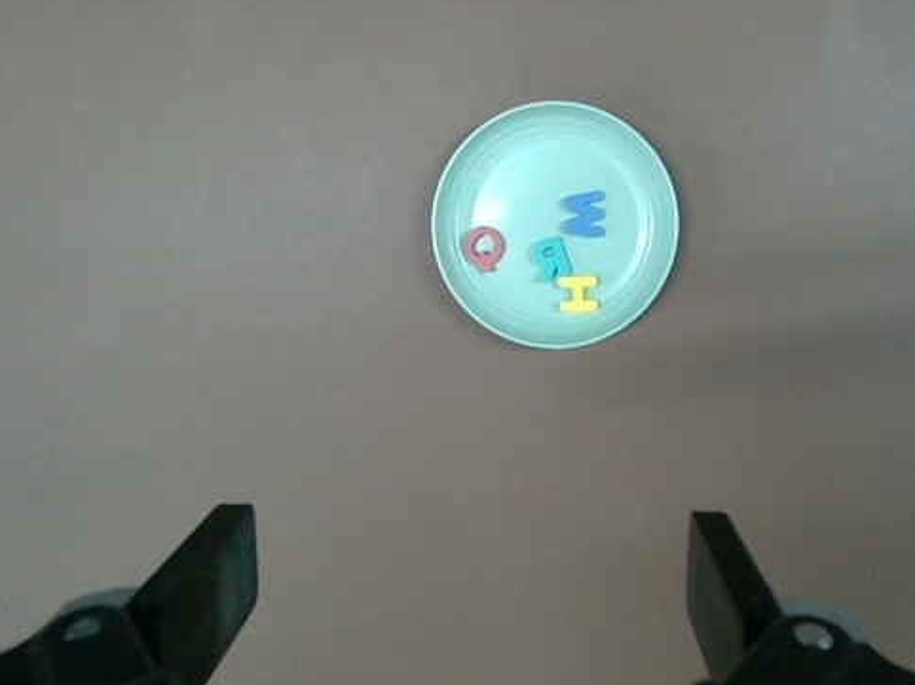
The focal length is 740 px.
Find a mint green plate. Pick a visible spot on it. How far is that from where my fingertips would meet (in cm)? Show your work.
Where the fingertips would meet: pixel (474, 547), depth ≈ 16.4 cm
Mint green plate: pixel (538, 156), depth ≈ 61.1 cm
Ahead = object depth - fingertip depth = 61.1 - 16.4 = 44.7 cm
Right of the fingertips ≈ 2.5 cm
Down from the fingertips ≈ -15.6 cm
Straight-line distance = √(ahead² + right² + down²) = √(44.7² + 2.5² + (-15.6)²) = 47.4 cm
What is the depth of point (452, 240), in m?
0.609
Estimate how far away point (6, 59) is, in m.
0.626
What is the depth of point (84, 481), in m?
0.645
